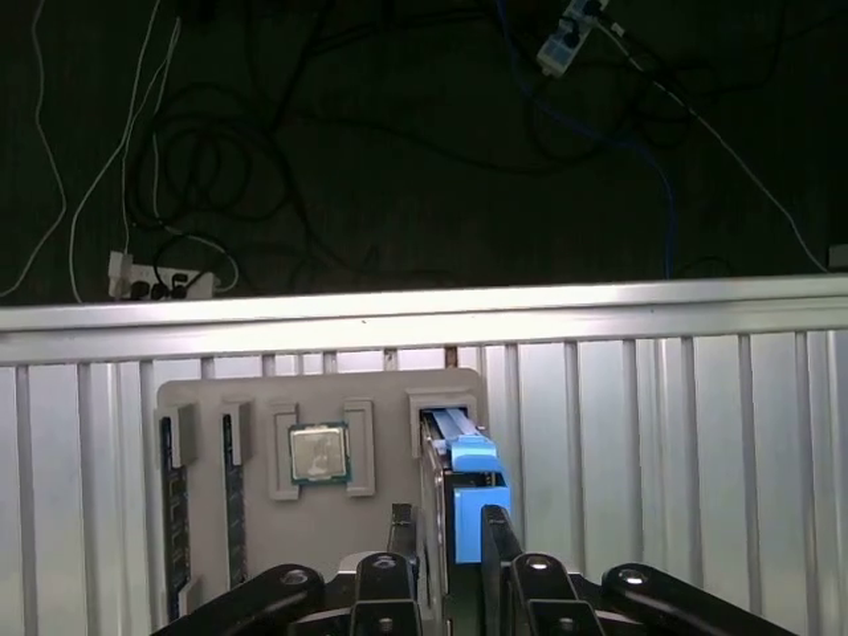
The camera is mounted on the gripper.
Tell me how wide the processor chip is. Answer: Edge to edge, the processor chip spans 3.7cm.
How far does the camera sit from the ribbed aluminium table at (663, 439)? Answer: The ribbed aluminium table lies at roughly 35.1cm from the camera.
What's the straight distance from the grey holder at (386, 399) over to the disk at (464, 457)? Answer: The estimated distance from the disk to the grey holder is 15.6cm.
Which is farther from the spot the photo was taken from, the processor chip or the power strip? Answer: Measured from the camera, the farther of the processor chip and the power strip is the power strip.
